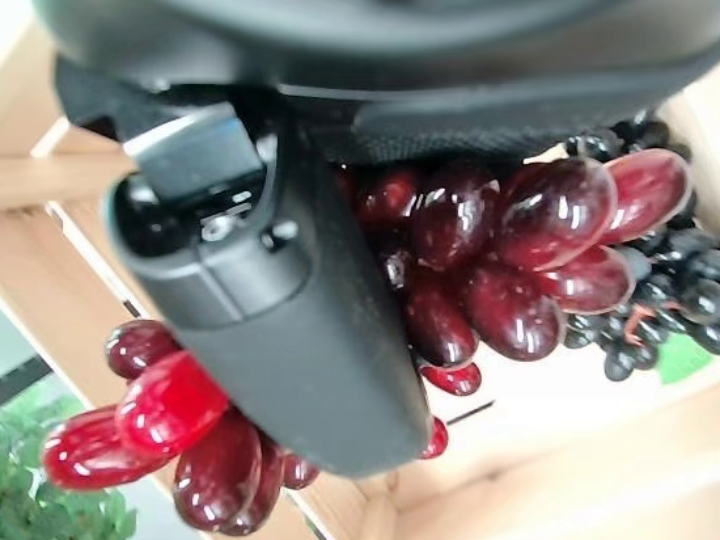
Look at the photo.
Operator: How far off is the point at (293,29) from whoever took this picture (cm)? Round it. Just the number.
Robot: 5
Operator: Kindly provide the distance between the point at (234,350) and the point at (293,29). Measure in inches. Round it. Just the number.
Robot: 2
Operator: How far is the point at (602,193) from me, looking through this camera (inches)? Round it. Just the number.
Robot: 3
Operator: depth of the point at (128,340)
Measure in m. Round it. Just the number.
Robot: 0.11
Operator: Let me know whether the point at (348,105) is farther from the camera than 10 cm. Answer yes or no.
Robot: no
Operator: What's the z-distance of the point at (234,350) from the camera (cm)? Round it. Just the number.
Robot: 6
